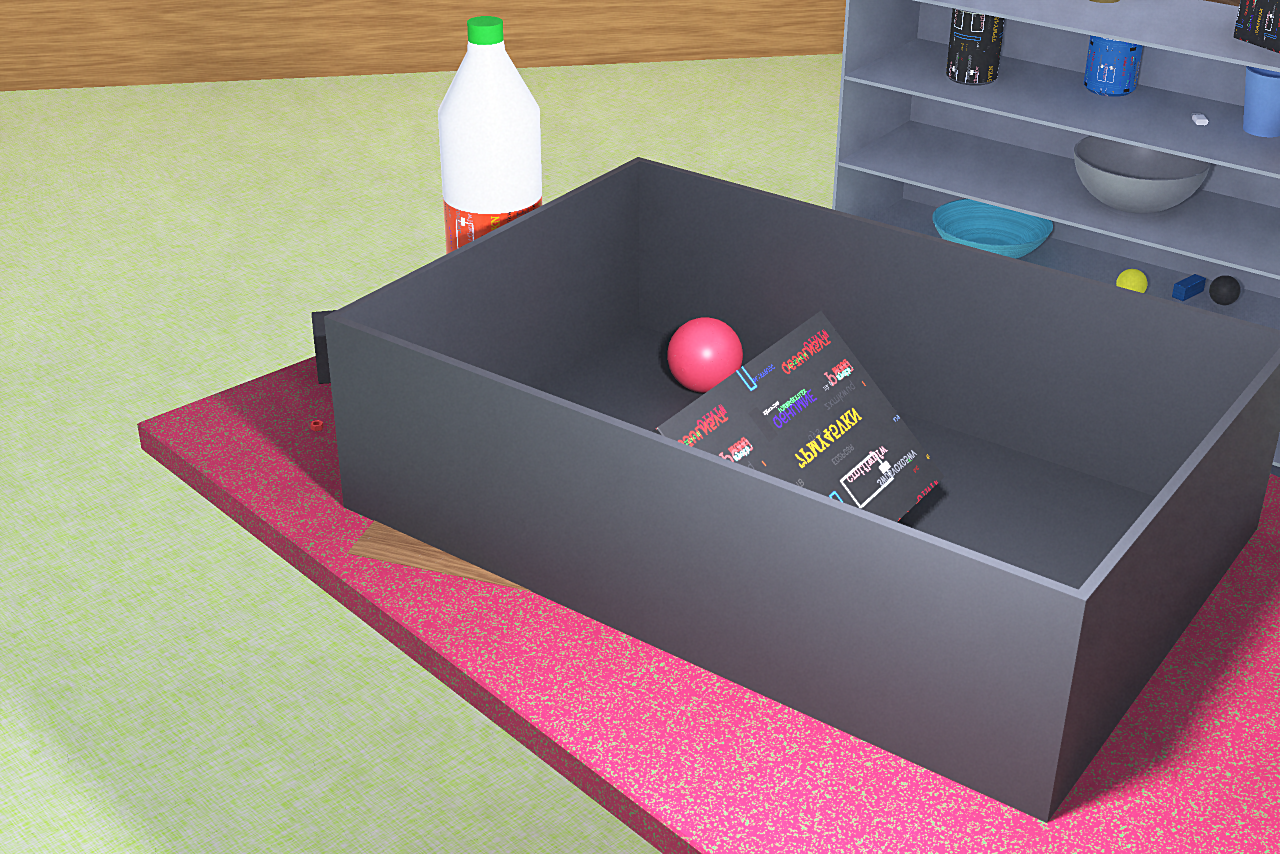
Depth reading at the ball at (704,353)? 1.44 meters
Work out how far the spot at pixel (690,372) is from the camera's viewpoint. 1.45 meters
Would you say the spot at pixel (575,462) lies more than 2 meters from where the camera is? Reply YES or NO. NO
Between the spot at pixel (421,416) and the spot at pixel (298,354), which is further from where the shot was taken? The spot at pixel (298,354)
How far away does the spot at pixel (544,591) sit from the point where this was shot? 1.22 meters
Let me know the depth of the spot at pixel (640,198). 1.53 meters
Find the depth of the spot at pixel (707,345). 1.44 meters
